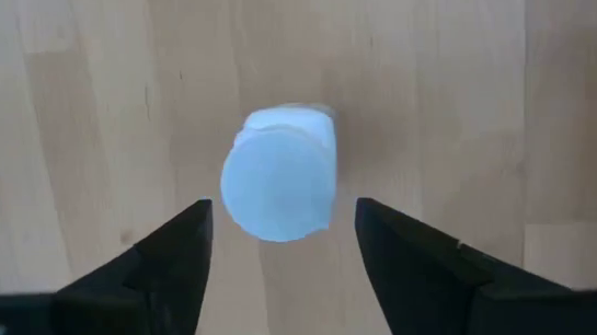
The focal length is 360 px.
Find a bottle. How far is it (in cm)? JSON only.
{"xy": [278, 171], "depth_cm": 11.6}
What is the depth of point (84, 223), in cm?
24.3
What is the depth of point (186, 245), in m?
0.08
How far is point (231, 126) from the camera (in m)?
0.20
